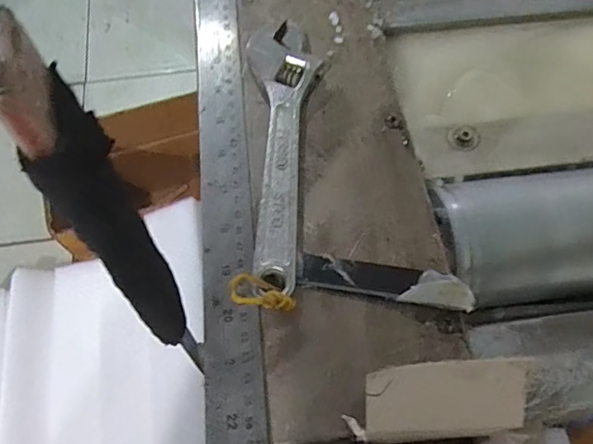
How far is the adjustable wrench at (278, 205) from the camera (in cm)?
29.8
